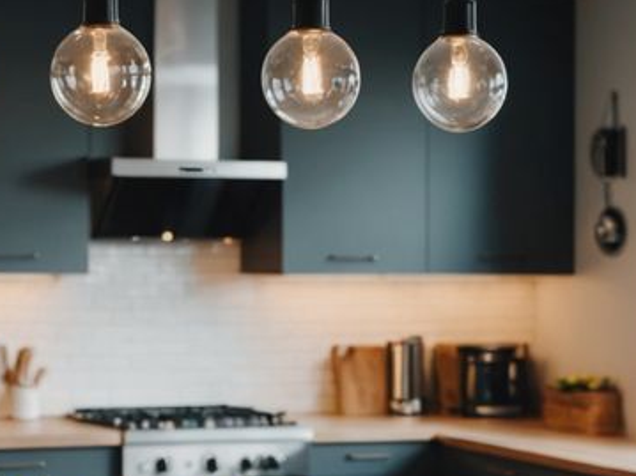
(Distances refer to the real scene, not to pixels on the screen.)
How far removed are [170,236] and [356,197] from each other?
0.71m

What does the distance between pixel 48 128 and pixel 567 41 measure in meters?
2.04

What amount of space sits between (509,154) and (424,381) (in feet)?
3.33

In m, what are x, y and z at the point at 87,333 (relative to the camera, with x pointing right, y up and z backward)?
(-0.88, -0.36, -6.83)

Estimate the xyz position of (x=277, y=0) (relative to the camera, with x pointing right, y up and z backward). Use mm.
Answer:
(-150, 864, -6599)

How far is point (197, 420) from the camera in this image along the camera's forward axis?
6.32 m

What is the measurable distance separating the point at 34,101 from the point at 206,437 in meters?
1.33

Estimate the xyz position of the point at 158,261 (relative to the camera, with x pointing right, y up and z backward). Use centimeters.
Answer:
(-62, -9, -694)

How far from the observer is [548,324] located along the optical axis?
286 inches

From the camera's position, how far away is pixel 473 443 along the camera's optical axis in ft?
20.8

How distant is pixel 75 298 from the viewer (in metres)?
6.81

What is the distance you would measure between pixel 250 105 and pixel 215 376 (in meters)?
1.09

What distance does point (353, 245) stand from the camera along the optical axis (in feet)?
22.1

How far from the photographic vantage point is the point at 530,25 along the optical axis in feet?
22.8

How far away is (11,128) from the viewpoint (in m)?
6.30

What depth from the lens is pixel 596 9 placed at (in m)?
6.88

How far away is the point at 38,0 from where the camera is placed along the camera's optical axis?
20.8 feet

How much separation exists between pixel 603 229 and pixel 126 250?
1787 millimetres
